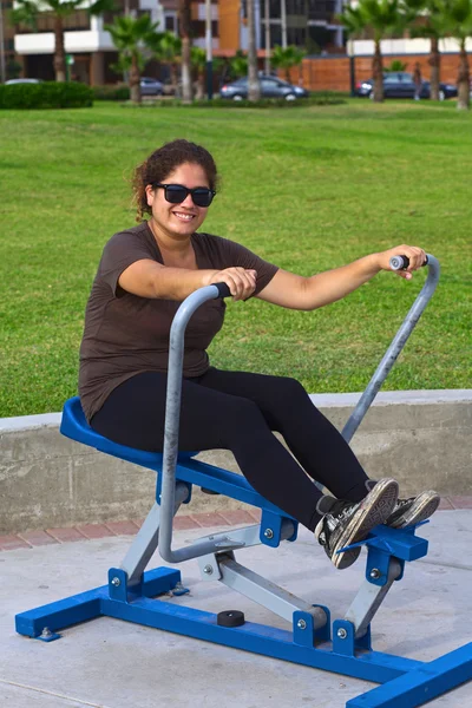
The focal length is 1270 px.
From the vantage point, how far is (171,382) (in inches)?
141

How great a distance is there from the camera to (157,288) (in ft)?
12.5

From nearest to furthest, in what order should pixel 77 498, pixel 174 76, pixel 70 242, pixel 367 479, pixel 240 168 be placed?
pixel 367 479 < pixel 77 498 < pixel 70 242 < pixel 240 168 < pixel 174 76

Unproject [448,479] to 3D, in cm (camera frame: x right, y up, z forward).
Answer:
(95, -56, 571)

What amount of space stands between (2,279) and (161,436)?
24.1 feet

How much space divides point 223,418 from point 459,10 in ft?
125

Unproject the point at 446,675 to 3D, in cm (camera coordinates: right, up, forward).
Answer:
(61, -94, 371)

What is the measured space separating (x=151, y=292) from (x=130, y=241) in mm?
260

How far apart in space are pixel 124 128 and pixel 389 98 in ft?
128

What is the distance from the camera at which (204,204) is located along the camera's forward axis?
407 cm

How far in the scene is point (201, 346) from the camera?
4219 millimetres

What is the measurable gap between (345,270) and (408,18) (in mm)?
45908

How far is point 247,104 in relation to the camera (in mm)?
38688

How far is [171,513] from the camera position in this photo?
3.78 meters

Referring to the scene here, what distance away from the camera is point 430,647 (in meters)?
4.10

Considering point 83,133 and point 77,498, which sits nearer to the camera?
point 77,498

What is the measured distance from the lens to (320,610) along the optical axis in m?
3.92

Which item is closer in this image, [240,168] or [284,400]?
[284,400]

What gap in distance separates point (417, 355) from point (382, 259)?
151 inches

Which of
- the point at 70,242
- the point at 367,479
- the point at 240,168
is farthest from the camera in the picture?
the point at 240,168

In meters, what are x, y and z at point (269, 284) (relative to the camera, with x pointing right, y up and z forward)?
(0.11, 0.24, 4.36)

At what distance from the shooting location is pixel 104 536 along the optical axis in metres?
5.25

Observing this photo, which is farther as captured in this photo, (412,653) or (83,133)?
(83,133)
